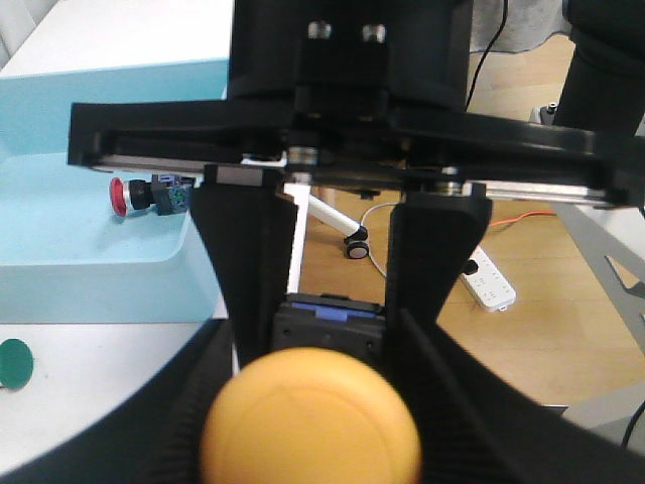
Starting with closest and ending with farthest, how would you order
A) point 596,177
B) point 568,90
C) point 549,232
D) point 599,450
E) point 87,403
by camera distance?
point 599,450
point 596,177
point 87,403
point 568,90
point 549,232

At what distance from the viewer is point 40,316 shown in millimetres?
414

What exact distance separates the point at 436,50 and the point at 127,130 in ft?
0.257

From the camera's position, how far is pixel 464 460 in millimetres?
74

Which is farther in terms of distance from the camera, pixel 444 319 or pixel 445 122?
pixel 444 319

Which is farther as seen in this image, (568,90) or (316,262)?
(316,262)

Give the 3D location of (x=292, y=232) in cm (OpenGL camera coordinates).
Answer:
(-0.9, -0.4, -14.8)

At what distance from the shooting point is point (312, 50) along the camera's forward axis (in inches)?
3.94

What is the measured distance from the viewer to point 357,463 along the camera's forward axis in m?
0.082

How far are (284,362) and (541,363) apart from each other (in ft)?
3.789

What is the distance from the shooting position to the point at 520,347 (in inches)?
44.17

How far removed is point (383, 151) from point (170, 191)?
378 mm

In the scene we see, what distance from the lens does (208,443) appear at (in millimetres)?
85

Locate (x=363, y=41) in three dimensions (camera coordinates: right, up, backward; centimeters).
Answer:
(0.8, 3.6, -9.9)

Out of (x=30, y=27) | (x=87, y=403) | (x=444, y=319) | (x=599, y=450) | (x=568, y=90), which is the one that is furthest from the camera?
(x=444, y=319)

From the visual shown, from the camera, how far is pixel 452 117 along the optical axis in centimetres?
11.0

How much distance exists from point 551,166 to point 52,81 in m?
0.525

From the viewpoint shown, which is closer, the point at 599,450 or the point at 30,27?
the point at 599,450

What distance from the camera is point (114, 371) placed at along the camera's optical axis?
39.1 centimetres

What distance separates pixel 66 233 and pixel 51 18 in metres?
0.488

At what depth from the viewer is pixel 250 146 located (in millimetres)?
125

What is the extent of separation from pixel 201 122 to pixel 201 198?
2.4cm

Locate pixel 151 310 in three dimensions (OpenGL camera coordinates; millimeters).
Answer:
(-135, -71, -391)
